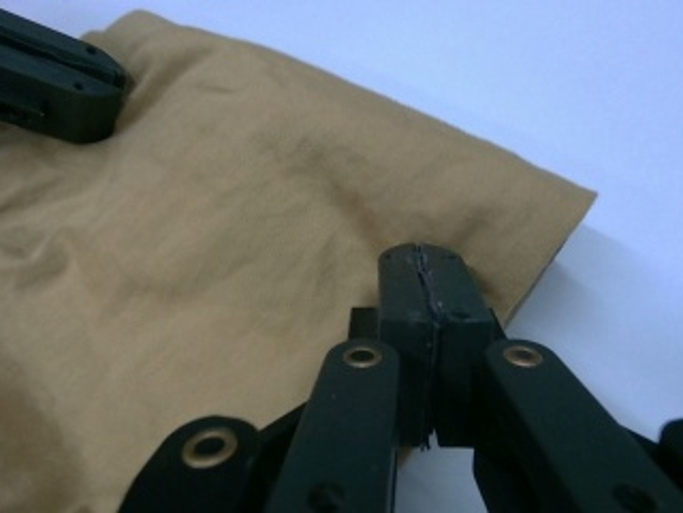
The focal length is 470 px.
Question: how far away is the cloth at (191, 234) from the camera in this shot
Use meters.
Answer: 0.127 m

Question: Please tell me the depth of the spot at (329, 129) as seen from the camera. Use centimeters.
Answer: 12.3 cm

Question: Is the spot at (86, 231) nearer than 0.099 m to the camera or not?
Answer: No

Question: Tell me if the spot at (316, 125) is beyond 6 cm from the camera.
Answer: Yes

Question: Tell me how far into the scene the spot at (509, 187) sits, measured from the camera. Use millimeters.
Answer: 100 mm

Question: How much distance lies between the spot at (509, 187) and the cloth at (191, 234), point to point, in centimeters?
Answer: 8.2 cm

